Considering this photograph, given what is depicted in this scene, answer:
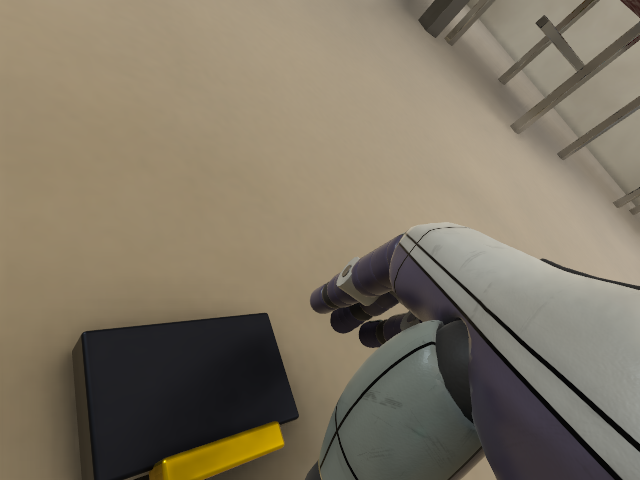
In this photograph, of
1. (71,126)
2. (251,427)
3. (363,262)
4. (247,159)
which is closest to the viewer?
(363,262)

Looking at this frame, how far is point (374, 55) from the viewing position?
741 mm

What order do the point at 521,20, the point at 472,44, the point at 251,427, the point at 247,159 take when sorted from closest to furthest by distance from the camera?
the point at 251,427 → the point at 247,159 → the point at 472,44 → the point at 521,20

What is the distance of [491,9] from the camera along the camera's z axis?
316.1cm

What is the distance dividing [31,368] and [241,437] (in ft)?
0.304

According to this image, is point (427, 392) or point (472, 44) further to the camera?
point (472, 44)

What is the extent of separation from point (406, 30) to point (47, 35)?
1001 mm

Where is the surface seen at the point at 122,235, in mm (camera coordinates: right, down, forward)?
(-112, -3, 223)

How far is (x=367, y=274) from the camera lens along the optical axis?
0.152 meters

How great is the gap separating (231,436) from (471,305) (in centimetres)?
13.2

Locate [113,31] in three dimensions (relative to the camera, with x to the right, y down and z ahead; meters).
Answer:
(-0.167, -0.169, 0.317)

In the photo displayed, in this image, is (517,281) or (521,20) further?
(521,20)

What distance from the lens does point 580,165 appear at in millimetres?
1827

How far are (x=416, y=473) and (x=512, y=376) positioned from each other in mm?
31

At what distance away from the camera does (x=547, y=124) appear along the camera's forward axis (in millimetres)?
1941

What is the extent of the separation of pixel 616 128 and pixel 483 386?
3186 millimetres

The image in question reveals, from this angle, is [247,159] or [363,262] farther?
[247,159]

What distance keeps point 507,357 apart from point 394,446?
3.0 centimetres

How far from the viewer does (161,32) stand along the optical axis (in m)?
0.357

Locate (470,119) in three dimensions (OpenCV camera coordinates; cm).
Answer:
(36.2, -29.0, 94.0)

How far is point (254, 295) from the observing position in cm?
25.6

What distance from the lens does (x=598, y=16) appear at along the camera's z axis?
2621mm

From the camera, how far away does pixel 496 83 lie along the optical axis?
161.5 centimetres
